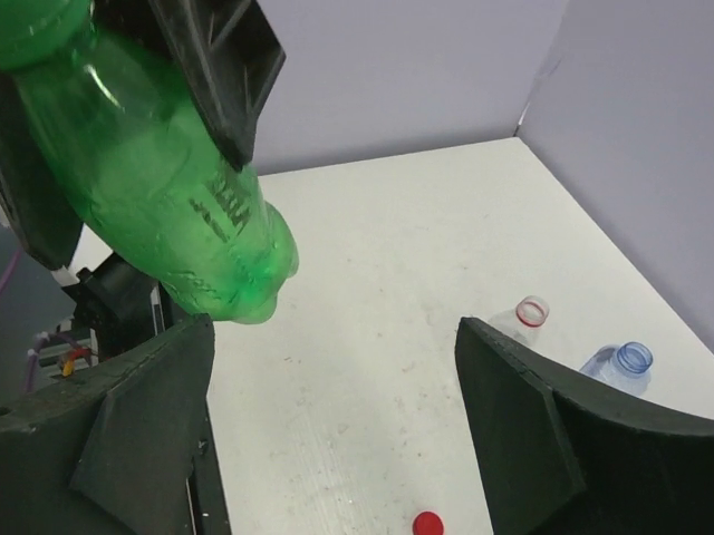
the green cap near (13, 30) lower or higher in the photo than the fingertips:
Higher
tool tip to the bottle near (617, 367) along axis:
148 mm
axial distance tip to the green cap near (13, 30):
26 mm
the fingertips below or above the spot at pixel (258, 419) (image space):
Above
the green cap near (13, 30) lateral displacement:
Left by 70 mm
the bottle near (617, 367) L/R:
Right
